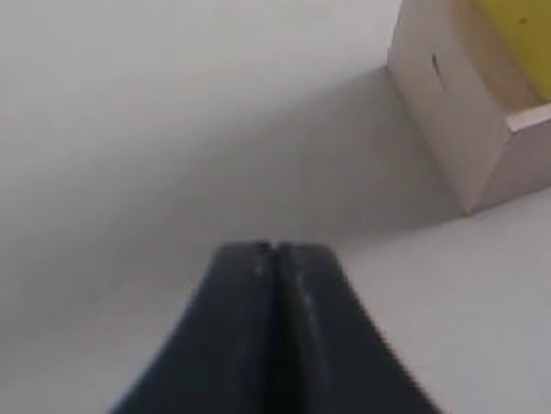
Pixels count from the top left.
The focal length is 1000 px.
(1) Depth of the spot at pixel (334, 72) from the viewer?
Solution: 0.453 metres
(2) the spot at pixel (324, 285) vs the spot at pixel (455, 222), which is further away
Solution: the spot at pixel (455, 222)
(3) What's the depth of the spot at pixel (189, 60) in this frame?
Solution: 0.452 metres
